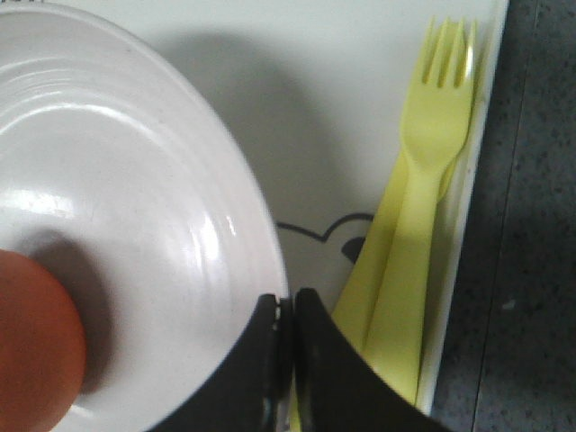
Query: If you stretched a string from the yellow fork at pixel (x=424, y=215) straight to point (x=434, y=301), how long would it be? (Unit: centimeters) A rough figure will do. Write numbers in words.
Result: Three centimetres.
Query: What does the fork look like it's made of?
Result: Plastic
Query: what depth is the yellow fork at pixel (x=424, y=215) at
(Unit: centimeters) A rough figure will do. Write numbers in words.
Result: Seventeen centimetres.
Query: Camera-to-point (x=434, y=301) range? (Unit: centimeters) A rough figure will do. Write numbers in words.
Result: Seventeen centimetres.
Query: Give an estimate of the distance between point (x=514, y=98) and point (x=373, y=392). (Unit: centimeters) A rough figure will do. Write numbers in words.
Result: Fifteen centimetres.
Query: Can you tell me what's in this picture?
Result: A close-up view shows a white round dish with a rounded orange-red object in it, next to yellow utensils including a fork on a white tray, with dark gripper tips at the bottom and a dark speckled surface on the right.
